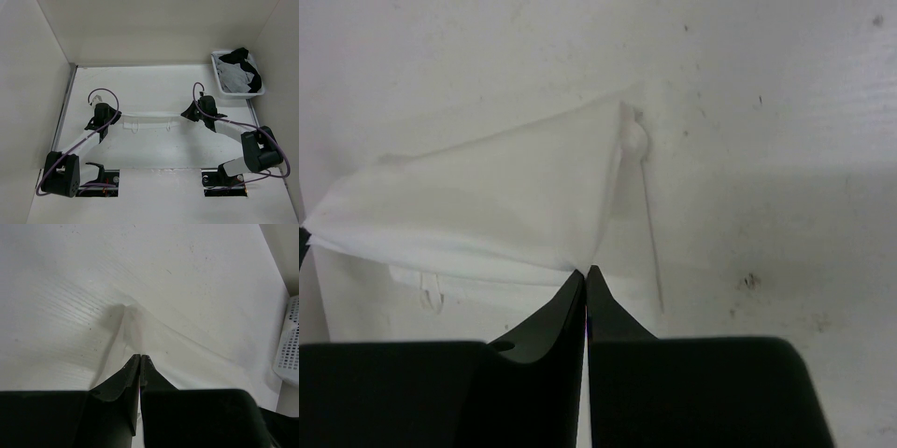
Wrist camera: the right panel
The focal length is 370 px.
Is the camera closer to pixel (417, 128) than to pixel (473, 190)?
no
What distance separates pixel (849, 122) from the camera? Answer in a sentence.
It's 13.5 cm away.
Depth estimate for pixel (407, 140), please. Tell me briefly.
Close to 34.8 cm.
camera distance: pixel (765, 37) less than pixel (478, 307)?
yes
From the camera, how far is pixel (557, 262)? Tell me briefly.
19.3 cm.
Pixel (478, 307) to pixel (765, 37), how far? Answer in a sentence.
That's roughly 28.1 cm.
